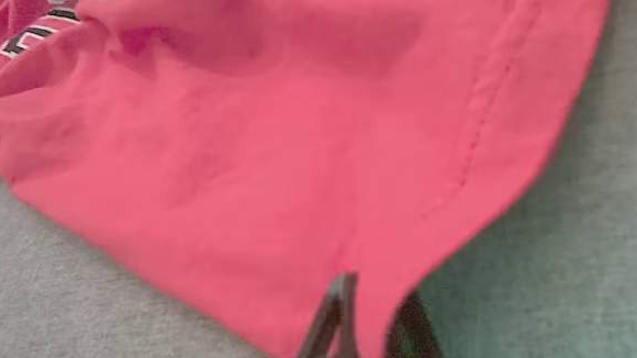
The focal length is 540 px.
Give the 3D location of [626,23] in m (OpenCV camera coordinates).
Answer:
(0.066, -0.034, 0.116)

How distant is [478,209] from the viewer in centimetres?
9.4

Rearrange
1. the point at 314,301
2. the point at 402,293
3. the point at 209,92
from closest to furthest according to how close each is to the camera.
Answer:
the point at 402,293
the point at 314,301
the point at 209,92

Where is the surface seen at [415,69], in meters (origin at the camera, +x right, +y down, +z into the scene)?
(0.022, -0.024, 0.125)

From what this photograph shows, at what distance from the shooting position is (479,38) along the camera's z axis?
11.8 centimetres

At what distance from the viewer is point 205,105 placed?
0.161 metres

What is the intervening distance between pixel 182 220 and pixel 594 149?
3.73 inches

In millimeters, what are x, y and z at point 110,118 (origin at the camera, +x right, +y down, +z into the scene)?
(-68, -19, 187)

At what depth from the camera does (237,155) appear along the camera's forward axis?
0.477 ft

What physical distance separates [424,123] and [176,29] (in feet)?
0.316

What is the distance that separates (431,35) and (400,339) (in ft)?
0.232

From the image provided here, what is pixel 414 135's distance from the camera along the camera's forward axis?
4.62 inches

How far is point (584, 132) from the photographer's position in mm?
104

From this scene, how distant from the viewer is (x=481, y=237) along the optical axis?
102 millimetres

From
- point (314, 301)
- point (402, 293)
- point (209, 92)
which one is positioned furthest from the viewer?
point (209, 92)

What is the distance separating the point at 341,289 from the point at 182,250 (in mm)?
50

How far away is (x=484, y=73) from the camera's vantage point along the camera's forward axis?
0.113m

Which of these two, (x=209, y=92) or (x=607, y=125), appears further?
(x=209, y=92)

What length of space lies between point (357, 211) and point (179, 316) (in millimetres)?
50

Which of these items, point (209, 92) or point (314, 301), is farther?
point (209, 92)

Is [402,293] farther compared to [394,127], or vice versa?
[394,127]

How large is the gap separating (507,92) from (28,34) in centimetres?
23.8

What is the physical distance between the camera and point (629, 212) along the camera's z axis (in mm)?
90
